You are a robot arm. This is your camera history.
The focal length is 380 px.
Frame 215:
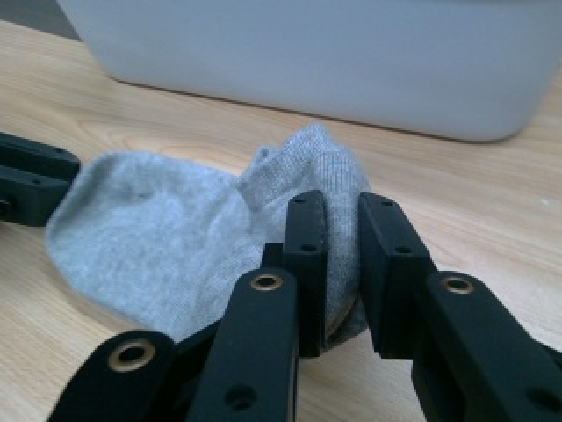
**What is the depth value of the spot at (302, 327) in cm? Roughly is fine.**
~8 centimetres

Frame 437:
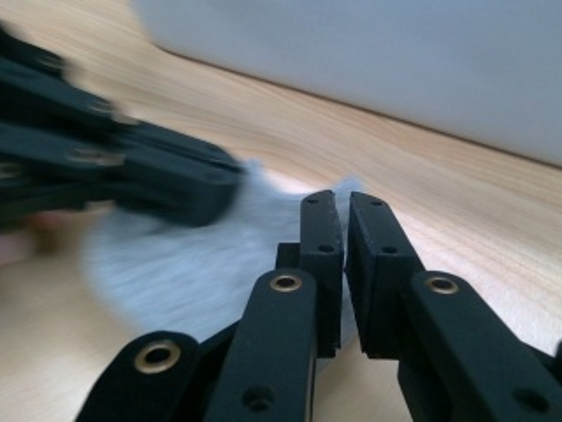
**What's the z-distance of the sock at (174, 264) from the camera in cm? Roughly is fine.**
~12 centimetres

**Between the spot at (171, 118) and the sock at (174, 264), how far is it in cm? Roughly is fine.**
~10 centimetres

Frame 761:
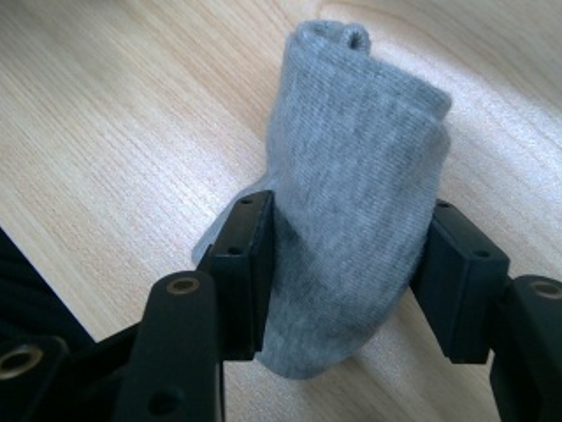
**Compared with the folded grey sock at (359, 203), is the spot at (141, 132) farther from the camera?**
yes

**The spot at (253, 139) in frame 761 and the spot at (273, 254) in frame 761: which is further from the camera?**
the spot at (253, 139) in frame 761

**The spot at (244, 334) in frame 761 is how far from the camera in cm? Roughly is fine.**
~7 centimetres

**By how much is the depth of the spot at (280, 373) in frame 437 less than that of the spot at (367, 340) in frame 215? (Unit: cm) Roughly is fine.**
9 centimetres

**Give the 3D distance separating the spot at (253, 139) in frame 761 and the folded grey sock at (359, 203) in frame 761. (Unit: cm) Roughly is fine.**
~6 centimetres

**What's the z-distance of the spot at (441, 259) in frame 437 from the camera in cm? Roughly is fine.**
~13 centimetres

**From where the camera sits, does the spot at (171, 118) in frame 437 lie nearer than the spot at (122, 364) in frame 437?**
no

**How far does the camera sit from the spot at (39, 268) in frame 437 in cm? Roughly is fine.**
~15 centimetres

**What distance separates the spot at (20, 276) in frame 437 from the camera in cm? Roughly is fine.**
~15 centimetres

